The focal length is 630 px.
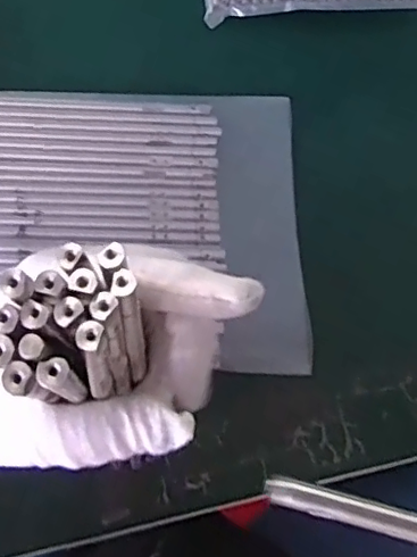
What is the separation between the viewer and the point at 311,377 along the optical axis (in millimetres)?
428

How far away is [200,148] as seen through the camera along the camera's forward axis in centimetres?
43.8

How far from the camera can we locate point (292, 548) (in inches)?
23.97

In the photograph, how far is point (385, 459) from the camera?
42.8 centimetres

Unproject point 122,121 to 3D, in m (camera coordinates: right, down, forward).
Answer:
(-0.061, -0.111, 0.433)

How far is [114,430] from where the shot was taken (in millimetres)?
225

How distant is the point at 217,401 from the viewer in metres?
0.422

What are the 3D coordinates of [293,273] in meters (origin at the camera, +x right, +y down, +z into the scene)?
(0.055, -0.007, 0.438)

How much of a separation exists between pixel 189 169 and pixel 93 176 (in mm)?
66

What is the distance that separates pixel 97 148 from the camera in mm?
429

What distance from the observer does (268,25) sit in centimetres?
53.5

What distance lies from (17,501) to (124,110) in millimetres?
252

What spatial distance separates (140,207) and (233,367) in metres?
0.117

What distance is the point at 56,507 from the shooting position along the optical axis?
1.336ft

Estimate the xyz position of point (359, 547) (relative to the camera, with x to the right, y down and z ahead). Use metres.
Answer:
(0.120, 0.210, 0.612)
